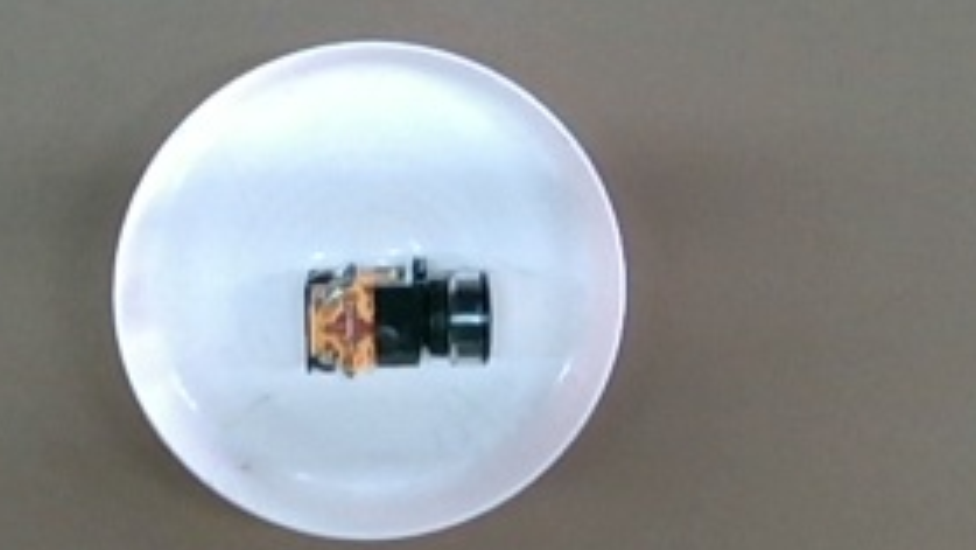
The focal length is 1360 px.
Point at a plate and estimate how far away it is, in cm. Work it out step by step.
Location: (383, 159)
Edges: (113, 290), (624, 290)
Span in pixels = 624 - 113 = 511 px
Physical span ≈ 18.6 cm
Distance from the camera = focal length × physical span / span in pixels = 1360 × 18.6 / 511 = 49.5 cm
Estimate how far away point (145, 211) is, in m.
0.482
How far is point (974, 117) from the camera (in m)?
0.510
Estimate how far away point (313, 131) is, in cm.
48.6
